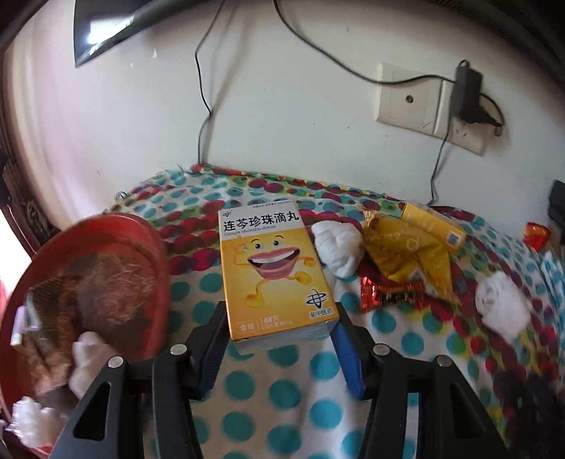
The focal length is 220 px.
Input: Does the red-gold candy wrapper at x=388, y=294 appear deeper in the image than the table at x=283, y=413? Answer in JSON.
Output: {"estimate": true}
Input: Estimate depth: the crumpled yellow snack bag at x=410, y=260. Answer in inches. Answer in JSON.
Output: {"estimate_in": 7.2}
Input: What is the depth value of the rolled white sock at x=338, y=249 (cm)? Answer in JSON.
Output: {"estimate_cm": 19.3}
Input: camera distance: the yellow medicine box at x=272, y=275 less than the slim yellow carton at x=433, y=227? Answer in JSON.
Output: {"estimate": true}
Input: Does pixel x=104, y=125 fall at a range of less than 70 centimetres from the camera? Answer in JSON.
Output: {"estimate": true}
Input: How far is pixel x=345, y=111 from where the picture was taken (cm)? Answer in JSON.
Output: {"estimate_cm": 26.9}
